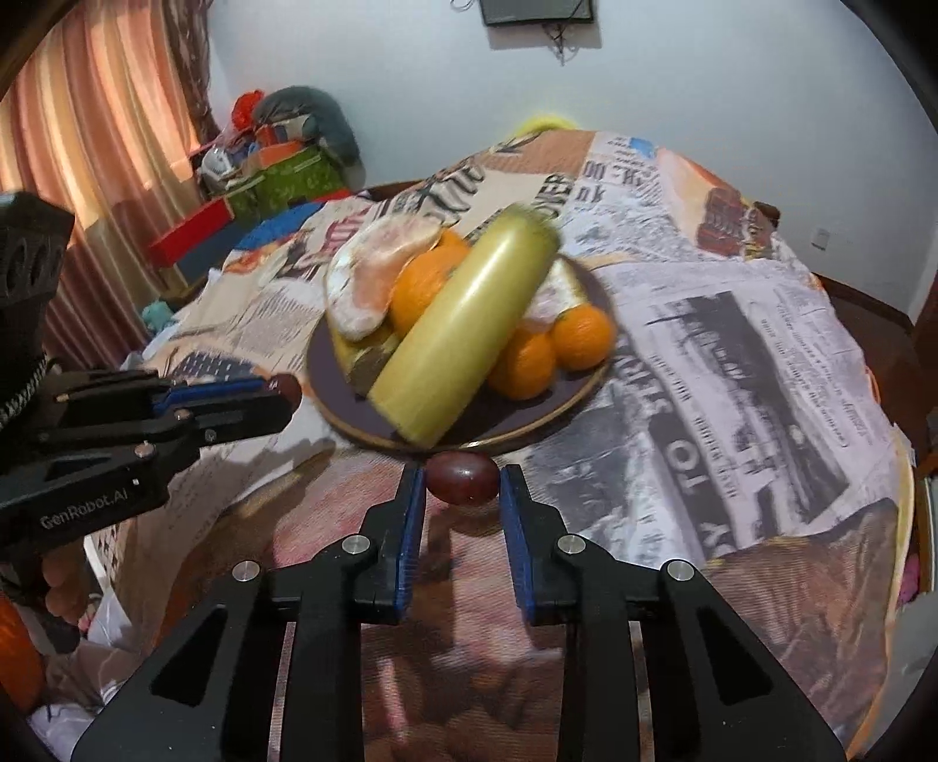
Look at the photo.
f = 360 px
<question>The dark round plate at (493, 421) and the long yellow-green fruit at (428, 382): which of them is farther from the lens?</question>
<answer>the dark round plate</answer>
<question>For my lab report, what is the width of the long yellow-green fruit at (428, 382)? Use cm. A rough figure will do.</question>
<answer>about 3 cm</answer>
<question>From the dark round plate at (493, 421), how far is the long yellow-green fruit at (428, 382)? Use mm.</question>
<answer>about 44 mm</answer>
